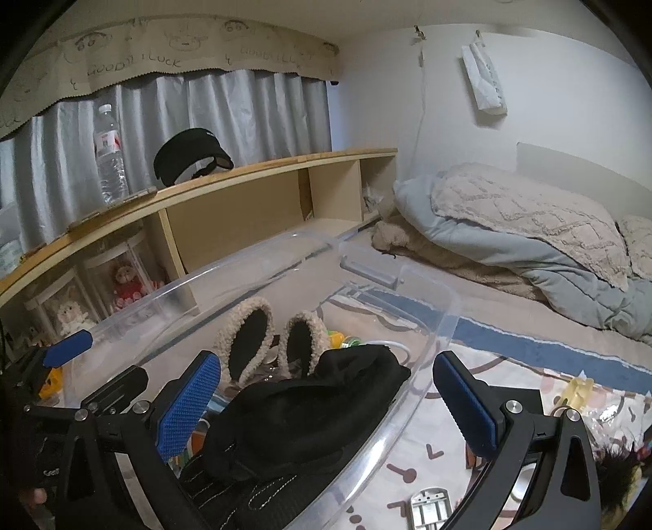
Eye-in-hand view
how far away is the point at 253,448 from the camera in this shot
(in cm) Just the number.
14.1
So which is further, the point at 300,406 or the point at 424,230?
point at 424,230
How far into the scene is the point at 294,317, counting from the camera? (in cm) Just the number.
34.8
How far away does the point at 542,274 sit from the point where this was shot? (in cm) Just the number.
47.2
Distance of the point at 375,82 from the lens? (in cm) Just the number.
91.3
